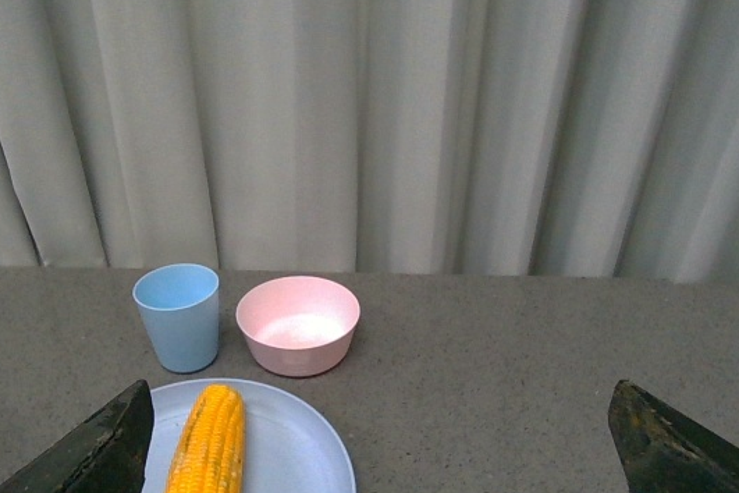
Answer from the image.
vertical end effector jog to the corn in wrist frame:
Down 0.228 metres
L/R offset from the gripper to the corn:
Left 0.086 metres
the cup approach depth from the gripper tips:
0.321 metres
lateral move to align with the cup:
Left 0.136 metres
fingers to the corn forward along the gripper's pointing direction:
0.161 metres
